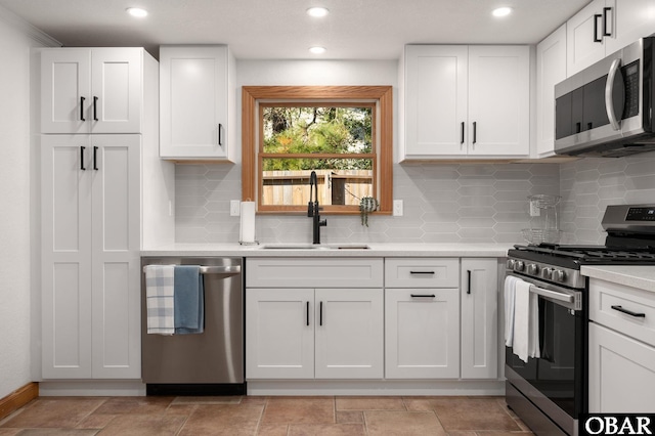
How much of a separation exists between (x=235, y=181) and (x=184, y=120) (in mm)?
598

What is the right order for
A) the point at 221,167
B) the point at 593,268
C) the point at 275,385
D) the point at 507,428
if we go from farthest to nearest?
the point at 221,167 → the point at 275,385 → the point at 507,428 → the point at 593,268

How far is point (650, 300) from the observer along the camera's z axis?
1.74 metres

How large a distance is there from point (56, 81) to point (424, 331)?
2751mm

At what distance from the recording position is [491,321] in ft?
10.2

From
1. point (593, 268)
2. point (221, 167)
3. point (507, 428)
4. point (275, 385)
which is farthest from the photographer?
point (221, 167)

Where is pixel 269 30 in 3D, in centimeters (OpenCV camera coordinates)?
(-36, -118, 312)

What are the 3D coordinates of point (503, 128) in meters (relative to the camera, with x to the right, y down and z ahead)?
(1.18, -0.60, 3.34)

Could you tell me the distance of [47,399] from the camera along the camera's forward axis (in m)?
3.08

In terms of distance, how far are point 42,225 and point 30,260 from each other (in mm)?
229

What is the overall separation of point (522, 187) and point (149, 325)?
9.05 ft

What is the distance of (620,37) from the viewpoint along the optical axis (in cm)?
241

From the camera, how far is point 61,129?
306 centimetres

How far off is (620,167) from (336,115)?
1.95 meters

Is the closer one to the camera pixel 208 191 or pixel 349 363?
pixel 349 363

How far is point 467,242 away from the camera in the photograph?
371cm

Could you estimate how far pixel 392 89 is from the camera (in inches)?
145

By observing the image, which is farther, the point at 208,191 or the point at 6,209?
the point at 208,191

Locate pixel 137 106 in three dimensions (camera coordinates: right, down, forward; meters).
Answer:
(-1.18, -0.69, 3.08)

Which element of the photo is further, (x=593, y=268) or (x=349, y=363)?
(x=349, y=363)

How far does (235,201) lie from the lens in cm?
373

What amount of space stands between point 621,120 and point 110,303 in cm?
298

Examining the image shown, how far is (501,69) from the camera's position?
3344 millimetres
